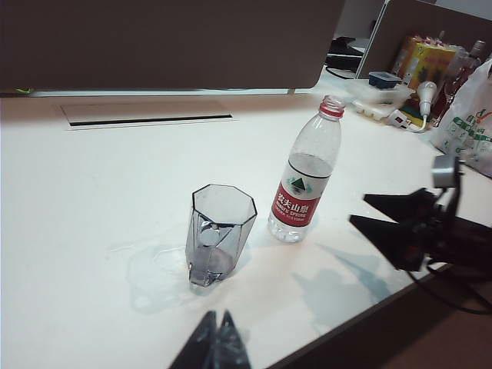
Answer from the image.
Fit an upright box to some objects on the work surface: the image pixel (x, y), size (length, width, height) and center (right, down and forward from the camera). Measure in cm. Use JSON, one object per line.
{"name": "clear drinking glass", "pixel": [223, 217], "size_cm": [8.2, 7.9, 10.5], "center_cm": [-3.7, 6.7, 44.1]}

